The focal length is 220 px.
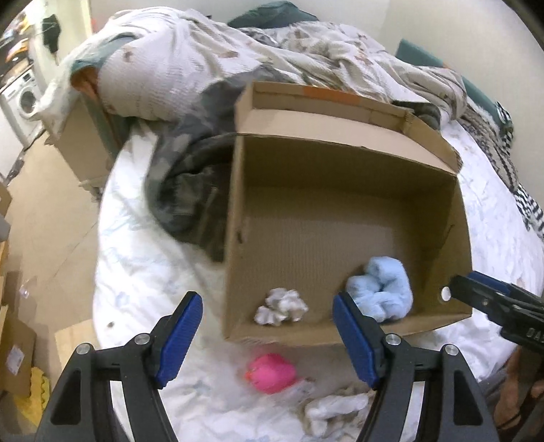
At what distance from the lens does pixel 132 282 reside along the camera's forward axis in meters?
0.240

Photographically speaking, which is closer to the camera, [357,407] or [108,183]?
[357,407]

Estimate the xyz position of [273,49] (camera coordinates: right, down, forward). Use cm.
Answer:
(0.8, -51.5, 51.9)

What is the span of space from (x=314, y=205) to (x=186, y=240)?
17.5 centimetres

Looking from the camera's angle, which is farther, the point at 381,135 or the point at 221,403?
the point at 381,135

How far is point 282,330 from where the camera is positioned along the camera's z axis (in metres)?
0.190

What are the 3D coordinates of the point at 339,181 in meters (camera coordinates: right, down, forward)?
(0.087, -0.052, 0.274)

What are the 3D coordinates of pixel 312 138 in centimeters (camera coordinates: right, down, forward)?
(3.9, -8.1, 20.5)

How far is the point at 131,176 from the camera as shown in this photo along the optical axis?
1.099 ft

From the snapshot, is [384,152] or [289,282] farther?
[289,282]

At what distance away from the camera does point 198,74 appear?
35.6 cm

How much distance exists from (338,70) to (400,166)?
343mm

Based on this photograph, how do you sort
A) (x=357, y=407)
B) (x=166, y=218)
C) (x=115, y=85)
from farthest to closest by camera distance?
(x=115, y=85) > (x=166, y=218) > (x=357, y=407)

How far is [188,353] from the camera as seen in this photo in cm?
20.5

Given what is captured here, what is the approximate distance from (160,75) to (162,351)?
43.3cm

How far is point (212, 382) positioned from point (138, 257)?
7.34 inches

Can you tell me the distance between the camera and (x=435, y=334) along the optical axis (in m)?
0.212

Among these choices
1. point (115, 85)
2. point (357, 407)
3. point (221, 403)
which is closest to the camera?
point (357, 407)

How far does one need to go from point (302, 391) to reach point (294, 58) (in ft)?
2.233

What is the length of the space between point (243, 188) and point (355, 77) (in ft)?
1.272

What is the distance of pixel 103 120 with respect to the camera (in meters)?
0.336

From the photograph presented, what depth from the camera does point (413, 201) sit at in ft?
0.997

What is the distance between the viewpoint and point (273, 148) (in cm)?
21.5
